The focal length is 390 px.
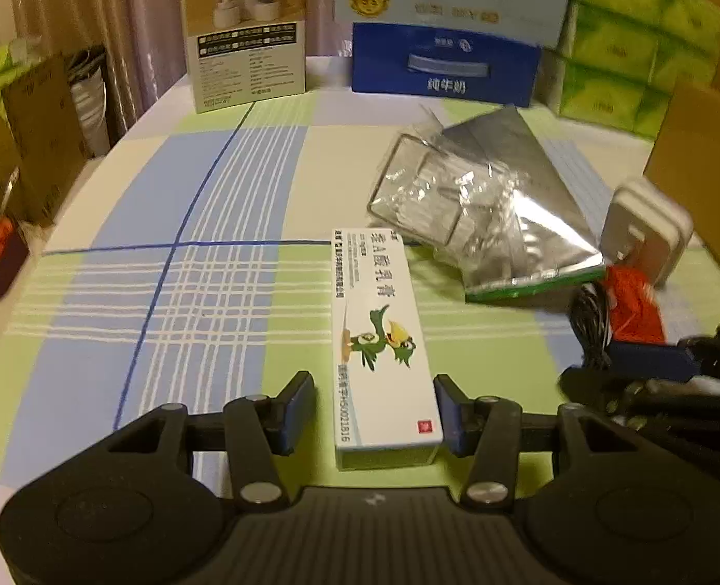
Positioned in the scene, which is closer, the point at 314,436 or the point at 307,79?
the point at 314,436

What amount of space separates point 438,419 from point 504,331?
83mm

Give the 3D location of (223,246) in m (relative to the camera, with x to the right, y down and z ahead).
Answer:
(-0.086, -0.029, 0.231)

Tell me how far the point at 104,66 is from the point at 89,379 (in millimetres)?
1386

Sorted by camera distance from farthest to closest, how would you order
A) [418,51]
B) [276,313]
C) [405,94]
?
[405,94] > [418,51] > [276,313]

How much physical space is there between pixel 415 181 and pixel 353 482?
158 millimetres

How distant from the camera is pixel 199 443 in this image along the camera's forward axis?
0.303 ft

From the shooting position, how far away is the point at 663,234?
0.598 ft

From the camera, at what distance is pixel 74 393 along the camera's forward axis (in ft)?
0.514

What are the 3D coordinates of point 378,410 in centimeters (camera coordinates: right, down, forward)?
(0.6, 4.2, 13.4)

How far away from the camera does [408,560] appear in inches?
1.80

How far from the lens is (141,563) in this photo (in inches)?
1.54

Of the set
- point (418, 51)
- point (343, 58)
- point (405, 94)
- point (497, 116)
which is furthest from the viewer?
point (343, 58)

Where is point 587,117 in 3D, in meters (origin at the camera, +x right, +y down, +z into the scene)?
(0.294, -0.228, 0.404)

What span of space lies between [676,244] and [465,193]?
0.143 metres

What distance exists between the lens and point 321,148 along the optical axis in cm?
31.6

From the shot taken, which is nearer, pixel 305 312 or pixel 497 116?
pixel 305 312

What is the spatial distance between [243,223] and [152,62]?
1339 millimetres

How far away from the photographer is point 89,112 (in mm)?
943

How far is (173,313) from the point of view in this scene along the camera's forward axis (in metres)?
0.196

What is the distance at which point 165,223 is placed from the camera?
24.6 cm

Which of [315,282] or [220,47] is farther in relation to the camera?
[220,47]

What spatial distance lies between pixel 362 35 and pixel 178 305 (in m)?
0.346
